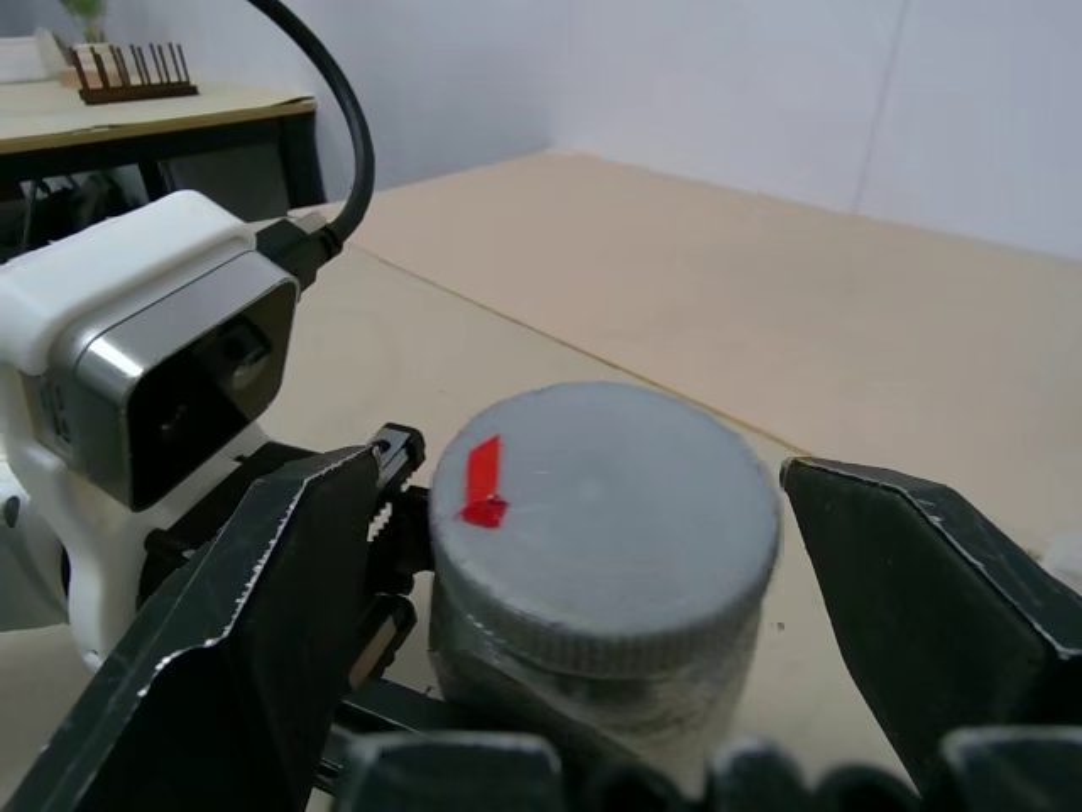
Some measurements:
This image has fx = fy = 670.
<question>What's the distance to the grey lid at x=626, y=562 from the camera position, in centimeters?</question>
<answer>It's roughly 8.7 centimeters from the lens.</answer>
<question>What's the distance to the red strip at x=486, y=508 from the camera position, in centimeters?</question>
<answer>It's roughly 9.4 centimeters from the lens.</answer>
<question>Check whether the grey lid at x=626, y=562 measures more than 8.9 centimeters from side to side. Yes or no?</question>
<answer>No</answer>
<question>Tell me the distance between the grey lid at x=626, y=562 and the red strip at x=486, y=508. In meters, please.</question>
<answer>About 0.021 meters apart.</answer>
